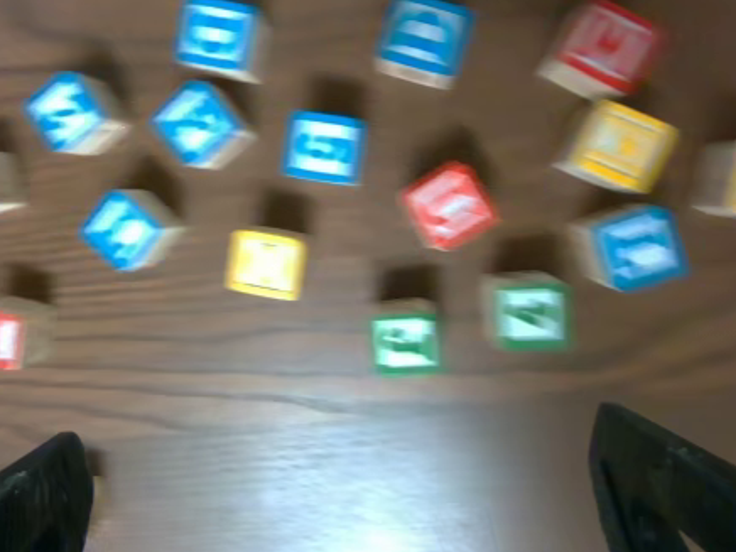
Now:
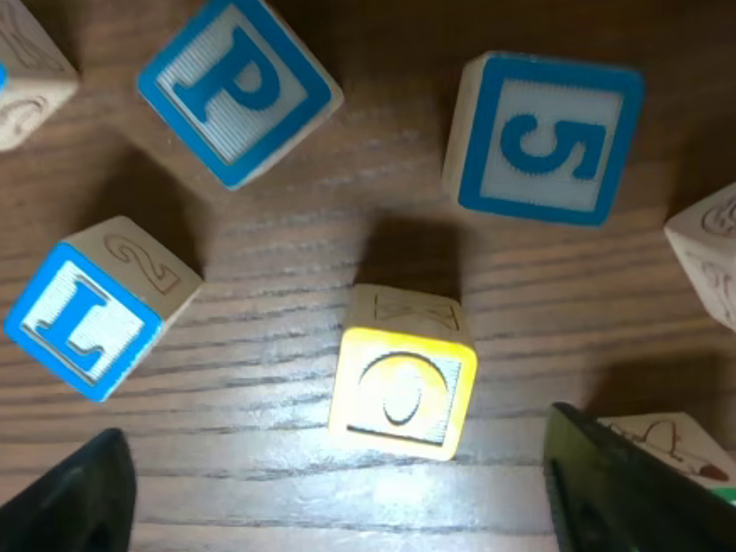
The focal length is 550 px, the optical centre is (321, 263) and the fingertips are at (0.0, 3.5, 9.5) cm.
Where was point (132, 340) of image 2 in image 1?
[149, 237]
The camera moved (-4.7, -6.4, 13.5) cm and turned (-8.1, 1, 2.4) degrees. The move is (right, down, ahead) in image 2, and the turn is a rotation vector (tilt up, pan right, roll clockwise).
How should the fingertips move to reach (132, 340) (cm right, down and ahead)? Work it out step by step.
Same point in image 1: (149, 237)
Lens distortion: small
Without the rotation = (149, 237) rotated by (8.1, -1, -2.4) degrees = (133, 165)
Shift in y = 165 - 340 = -175 px
Pixels from centre = 165 - 263 = -98 px
Depth = (focal length × move down - pixels from centre × move ahead) / shift = (550 × (-6.4) - (-98) × 13.5) / (-175) = (-3520 - (-1323)) / (-175) = -2197 / (-175) = 12.6 cm
Right of the camera = (x - centre x) × depth / focal length = (132 - 321) × 12.6 / 550 = -4.3 cm
Down from the camera = (y - centre y) × depth / focal length = (340 - 263) × 12.6 / 550 = 1.8 cm
Offset = (right, down, depth) - fingertips = (-4.3, 1.8, 12.6) - (0.0, 3.5, 9.5) = (-4.3, -1.7, 3.1) cm
Between the fingers? no
